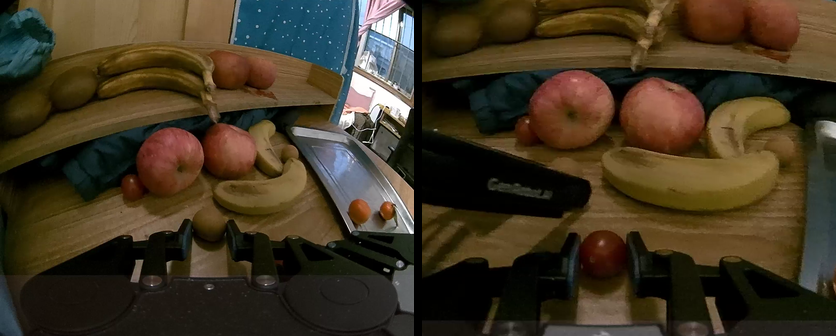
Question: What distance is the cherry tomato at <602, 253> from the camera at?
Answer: approx. 13.1 cm

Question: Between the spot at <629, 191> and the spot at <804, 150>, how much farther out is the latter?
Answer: approx. 6.0 cm

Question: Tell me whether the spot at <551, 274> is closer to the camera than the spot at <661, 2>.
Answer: yes

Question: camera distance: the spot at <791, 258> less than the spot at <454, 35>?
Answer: yes

